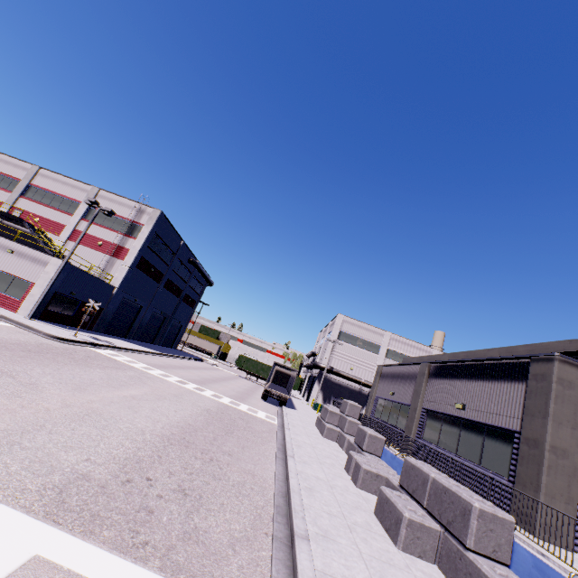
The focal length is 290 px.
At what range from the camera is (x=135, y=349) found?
2809 centimetres

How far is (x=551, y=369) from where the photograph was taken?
29.2 feet

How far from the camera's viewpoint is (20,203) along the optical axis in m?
33.3

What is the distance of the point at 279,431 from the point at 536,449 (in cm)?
1222

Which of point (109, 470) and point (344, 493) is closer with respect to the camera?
point (109, 470)

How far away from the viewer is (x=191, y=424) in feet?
39.3

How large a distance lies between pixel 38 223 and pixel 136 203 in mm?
9526

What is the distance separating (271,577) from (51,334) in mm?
20217

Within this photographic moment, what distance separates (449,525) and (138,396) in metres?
12.2

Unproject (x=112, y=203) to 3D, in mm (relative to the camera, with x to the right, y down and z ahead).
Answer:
(-20600, -9958, 33719)

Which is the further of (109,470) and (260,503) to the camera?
(260,503)

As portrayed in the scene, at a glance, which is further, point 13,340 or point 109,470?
point 13,340

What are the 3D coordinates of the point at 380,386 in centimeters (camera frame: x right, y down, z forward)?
(735, 786, 2319)

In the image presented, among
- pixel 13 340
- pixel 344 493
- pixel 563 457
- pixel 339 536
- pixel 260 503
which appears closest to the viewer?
pixel 339 536

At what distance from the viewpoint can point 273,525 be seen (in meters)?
6.59

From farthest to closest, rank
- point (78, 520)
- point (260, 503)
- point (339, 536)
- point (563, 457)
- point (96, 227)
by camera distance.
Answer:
point (96, 227) → point (563, 457) → point (260, 503) → point (339, 536) → point (78, 520)

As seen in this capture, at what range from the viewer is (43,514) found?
174 inches

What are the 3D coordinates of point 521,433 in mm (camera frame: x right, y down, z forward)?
(7336, 4544, 9117)

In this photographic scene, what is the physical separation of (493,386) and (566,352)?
401 inches

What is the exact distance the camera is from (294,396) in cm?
5247

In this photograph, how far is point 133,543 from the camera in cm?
455

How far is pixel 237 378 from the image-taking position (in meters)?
44.1

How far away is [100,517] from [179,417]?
7718mm
